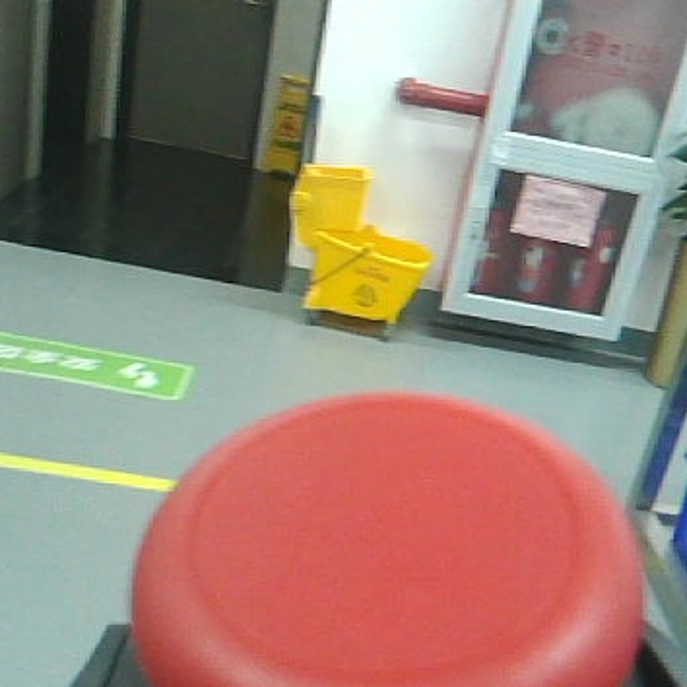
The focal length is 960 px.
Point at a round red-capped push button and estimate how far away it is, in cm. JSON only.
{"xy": [389, 583], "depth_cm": 7.8}
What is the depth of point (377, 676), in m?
0.07
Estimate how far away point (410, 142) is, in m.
3.66
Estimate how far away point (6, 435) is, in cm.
237.7
